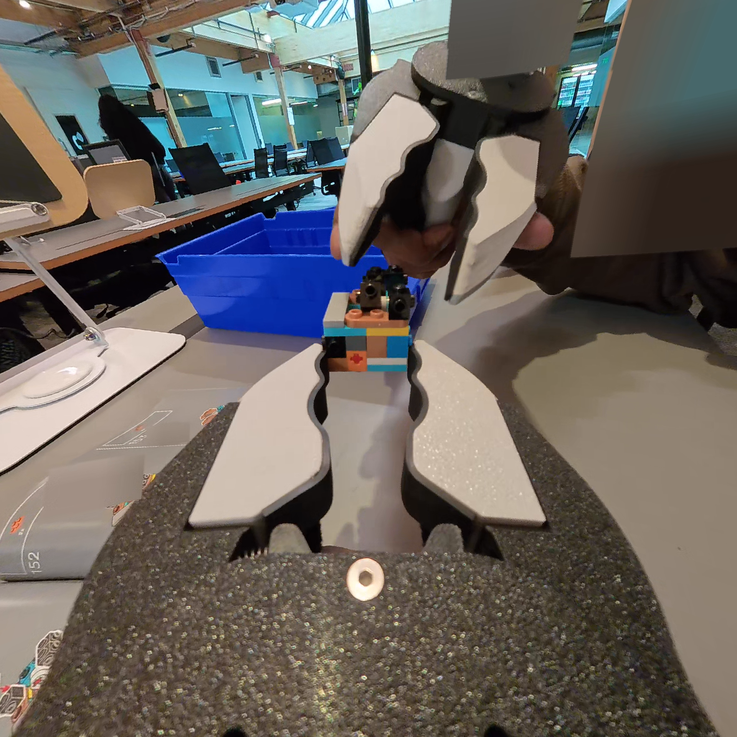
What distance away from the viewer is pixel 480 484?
0.226 feet

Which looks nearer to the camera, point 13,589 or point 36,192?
point 13,589

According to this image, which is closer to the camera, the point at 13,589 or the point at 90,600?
the point at 90,600

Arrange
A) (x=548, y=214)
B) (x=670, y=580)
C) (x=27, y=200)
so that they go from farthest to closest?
(x=27, y=200), (x=548, y=214), (x=670, y=580)

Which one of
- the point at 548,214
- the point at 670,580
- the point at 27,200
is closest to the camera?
the point at 670,580

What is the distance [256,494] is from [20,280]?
176.8 centimetres

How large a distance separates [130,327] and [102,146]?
2.39 metres

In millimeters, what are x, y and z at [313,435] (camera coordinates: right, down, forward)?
(-15, 18, 82)

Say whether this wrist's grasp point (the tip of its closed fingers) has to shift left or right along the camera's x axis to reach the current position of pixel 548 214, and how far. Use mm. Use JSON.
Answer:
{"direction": "right", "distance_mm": 146}

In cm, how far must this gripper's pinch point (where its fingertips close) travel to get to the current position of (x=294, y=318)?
23.8

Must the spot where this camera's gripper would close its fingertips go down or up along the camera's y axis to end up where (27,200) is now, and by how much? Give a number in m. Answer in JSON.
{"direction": "up", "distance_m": 0.171}

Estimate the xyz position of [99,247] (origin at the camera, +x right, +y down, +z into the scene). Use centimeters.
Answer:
(-117.7, -52.8, 135.2)

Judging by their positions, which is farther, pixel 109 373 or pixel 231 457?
pixel 109 373

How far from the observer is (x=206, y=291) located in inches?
14.74

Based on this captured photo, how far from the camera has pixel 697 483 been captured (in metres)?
0.19

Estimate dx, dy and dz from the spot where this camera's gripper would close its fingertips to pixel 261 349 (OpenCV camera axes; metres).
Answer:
(-0.126, -0.014, 0.223)

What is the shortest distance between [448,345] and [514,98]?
21.4cm

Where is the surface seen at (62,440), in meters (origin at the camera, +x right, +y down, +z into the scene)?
(-0.274, 0.064, 0.278)

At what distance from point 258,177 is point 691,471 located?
586.9 cm

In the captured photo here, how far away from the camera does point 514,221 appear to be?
0.12 metres

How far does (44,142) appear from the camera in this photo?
1.139 feet

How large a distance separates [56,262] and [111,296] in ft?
2.06

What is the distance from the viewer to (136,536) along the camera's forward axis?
0.195 feet

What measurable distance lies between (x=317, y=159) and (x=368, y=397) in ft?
16.53

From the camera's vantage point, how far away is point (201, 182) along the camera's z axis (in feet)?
8.66

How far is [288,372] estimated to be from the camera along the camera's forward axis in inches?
4.19

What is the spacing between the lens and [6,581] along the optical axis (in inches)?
6.95
